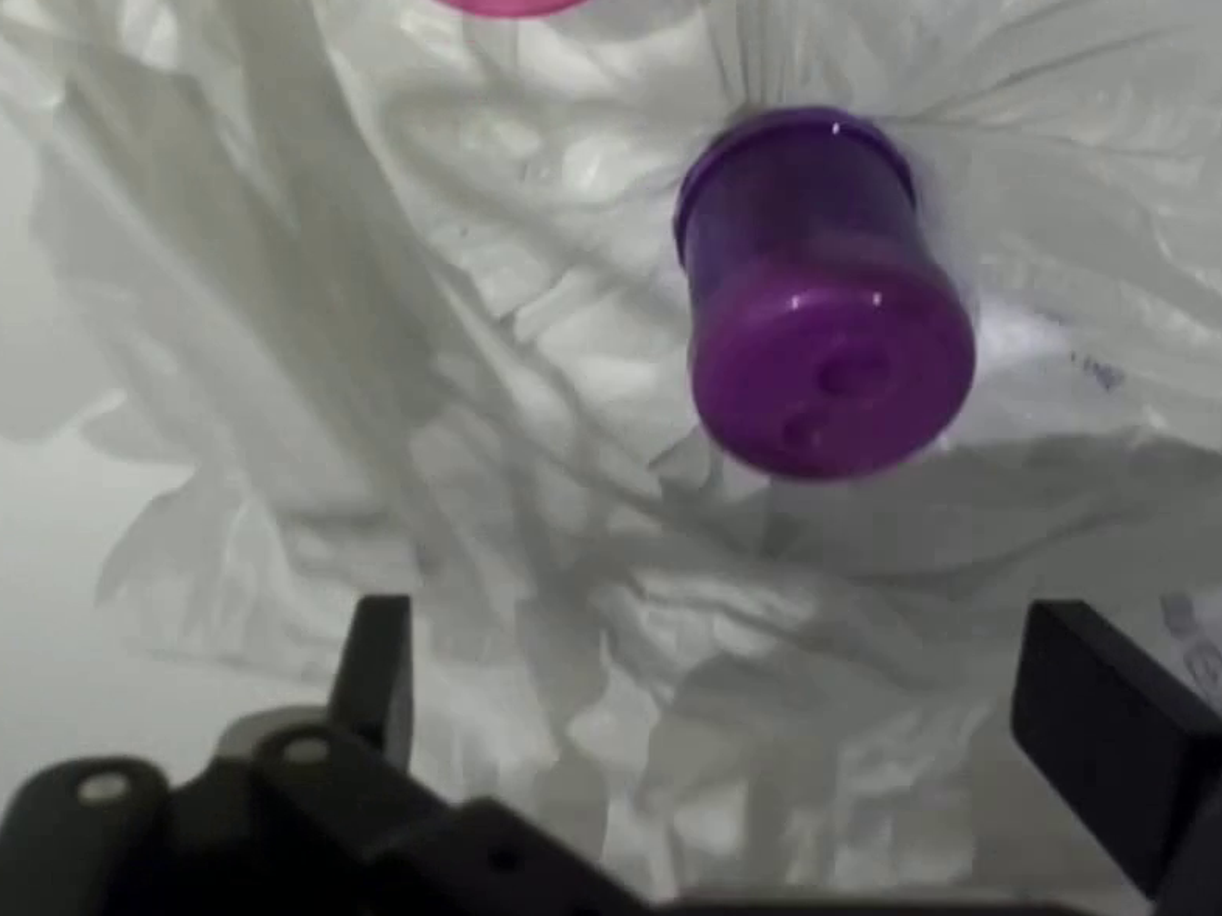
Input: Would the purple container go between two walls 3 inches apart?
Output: yes
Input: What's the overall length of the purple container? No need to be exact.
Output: 3 inches
